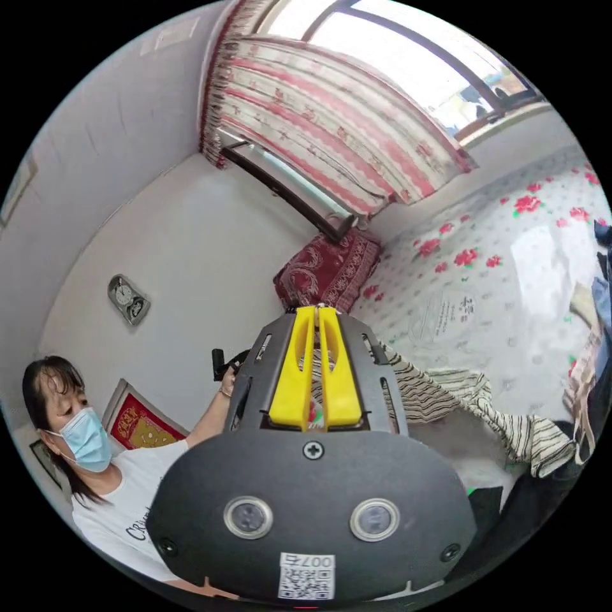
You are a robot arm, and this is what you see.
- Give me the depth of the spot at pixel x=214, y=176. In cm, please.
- 186.5 cm
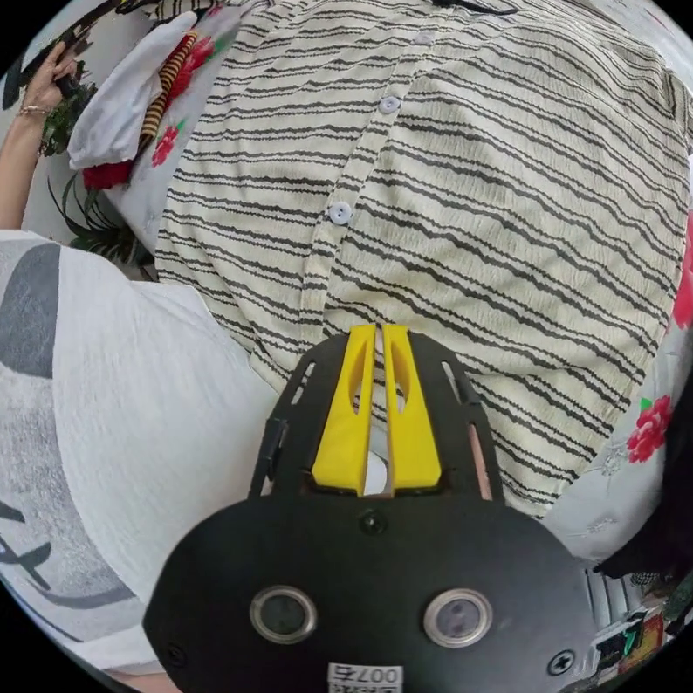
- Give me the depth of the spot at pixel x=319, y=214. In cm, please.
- 21.6 cm
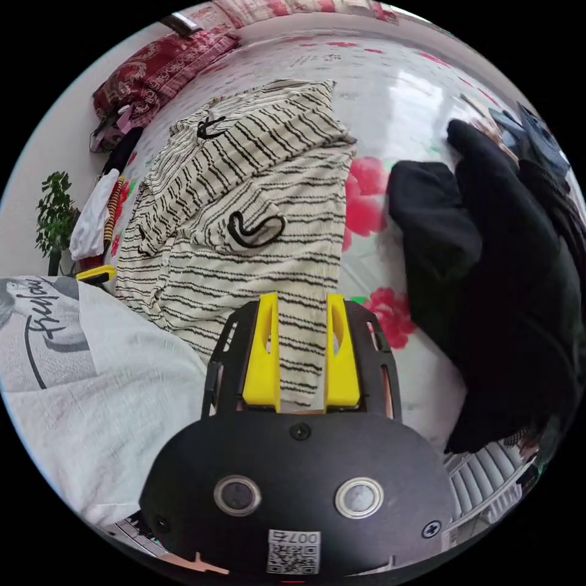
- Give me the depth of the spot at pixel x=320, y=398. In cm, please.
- 22.9 cm
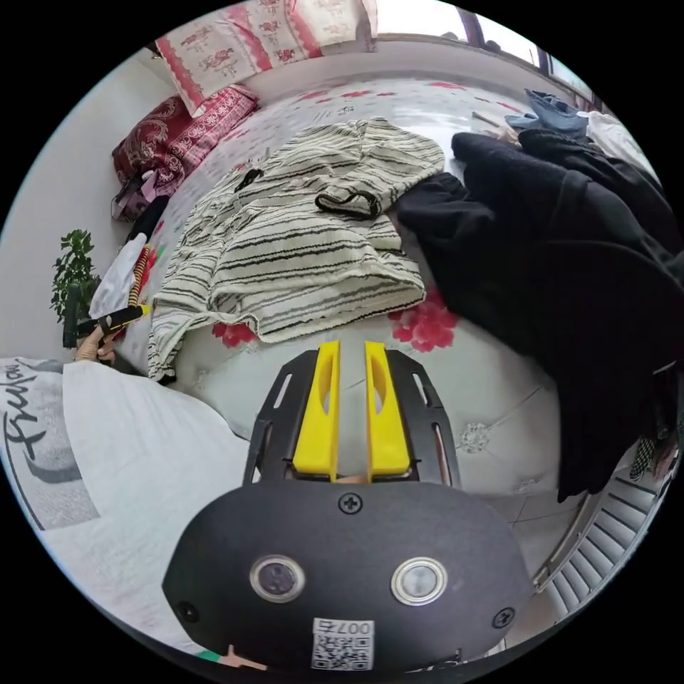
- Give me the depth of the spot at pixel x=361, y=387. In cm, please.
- 27.1 cm
